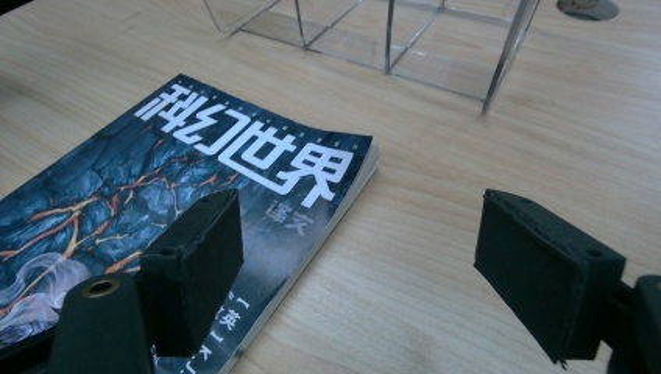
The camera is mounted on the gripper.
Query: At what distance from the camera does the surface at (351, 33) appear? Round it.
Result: Approximately 30 cm.
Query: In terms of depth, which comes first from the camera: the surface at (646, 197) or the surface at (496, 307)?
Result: The surface at (496, 307).
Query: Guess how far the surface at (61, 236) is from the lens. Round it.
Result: Approximately 18 cm.
